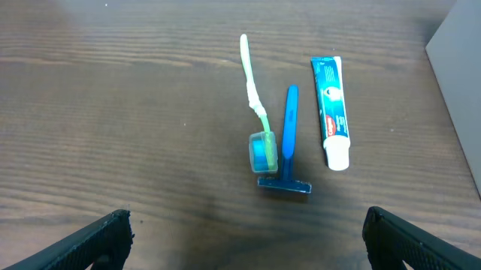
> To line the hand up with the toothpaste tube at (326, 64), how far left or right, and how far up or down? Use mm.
89 millimeters right / 26 millimeters up.
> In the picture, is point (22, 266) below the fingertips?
Yes.
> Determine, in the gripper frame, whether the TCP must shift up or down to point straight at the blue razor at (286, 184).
Down.
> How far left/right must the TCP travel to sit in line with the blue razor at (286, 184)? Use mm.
36 millimeters right.
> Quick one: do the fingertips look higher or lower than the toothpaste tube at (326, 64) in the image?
Lower.
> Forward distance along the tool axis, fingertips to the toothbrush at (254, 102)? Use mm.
Approximately 169 millimeters.
